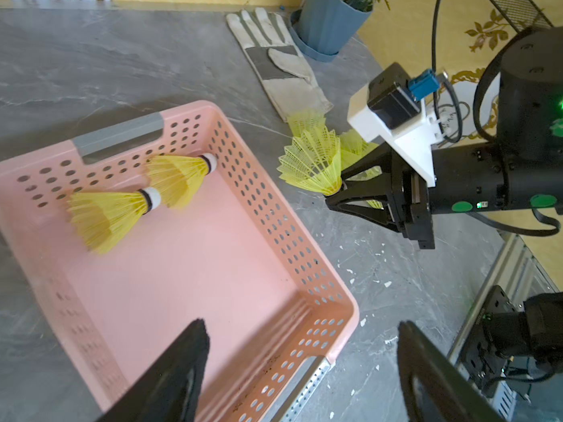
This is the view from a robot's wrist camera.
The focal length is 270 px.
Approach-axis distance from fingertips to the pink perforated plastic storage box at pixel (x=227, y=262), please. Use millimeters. 193 millimeters
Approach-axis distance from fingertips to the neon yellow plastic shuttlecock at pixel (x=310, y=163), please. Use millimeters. 184 millimeters
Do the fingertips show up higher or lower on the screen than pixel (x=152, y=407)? higher
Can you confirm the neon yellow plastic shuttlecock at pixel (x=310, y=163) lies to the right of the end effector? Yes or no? yes
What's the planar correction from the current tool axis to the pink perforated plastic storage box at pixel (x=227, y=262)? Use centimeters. left by 8.6 centimeters, down by 14.4 centimeters
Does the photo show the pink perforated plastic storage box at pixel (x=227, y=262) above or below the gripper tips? above
